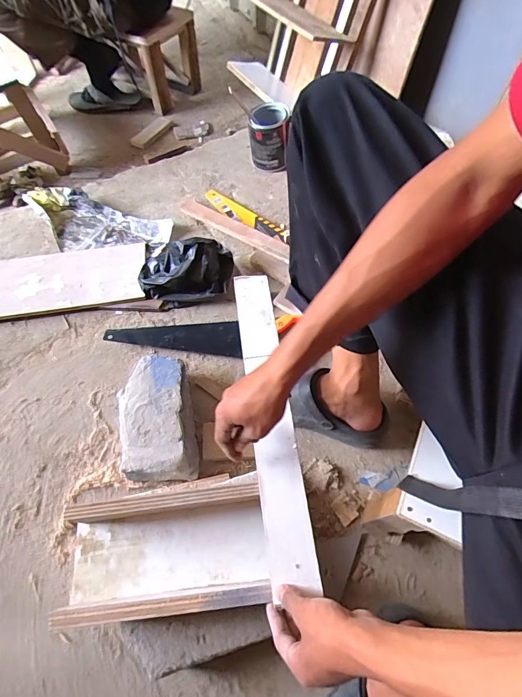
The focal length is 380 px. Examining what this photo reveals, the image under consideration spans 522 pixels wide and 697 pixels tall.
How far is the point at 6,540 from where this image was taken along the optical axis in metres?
0.60

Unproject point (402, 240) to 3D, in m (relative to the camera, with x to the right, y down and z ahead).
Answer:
(0.122, -0.094, 0.335)

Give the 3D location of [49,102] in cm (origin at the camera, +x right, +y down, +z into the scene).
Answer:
(-68.8, -80.3, 120.7)

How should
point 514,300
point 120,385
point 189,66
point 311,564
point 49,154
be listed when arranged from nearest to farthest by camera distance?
point 514,300 < point 311,564 < point 120,385 < point 49,154 < point 189,66

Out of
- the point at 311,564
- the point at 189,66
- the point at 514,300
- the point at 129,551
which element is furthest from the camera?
the point at 189,66

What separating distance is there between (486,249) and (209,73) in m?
1.43

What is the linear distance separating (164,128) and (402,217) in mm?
1101

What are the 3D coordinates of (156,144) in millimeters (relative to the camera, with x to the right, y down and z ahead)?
(-320, -622, 1141)

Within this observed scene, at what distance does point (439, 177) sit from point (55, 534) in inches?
27.97

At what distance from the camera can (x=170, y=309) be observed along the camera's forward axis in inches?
32.03

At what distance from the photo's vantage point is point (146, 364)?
2.203ft

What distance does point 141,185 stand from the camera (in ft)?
3.31

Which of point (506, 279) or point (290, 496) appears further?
point (290, 496)

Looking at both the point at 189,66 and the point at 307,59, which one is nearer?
the point at 307,59

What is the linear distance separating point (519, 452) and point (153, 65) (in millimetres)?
1347

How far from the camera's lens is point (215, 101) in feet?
4.26

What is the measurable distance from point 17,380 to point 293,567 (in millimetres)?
621

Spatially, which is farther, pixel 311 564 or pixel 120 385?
pixel 120 385

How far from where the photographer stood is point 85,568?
50.4cm

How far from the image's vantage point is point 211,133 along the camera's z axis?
1.18 meters

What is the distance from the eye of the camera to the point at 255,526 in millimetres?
534

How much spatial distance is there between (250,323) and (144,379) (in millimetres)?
217

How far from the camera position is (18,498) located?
628 millimetres
